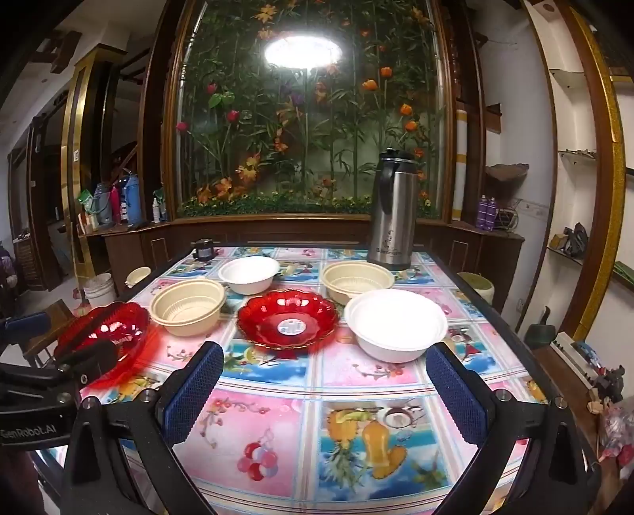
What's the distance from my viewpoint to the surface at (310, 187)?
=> approximately 1.40m
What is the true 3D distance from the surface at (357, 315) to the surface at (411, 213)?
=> approximately 0.35m
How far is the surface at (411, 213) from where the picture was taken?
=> approximately 0.58m
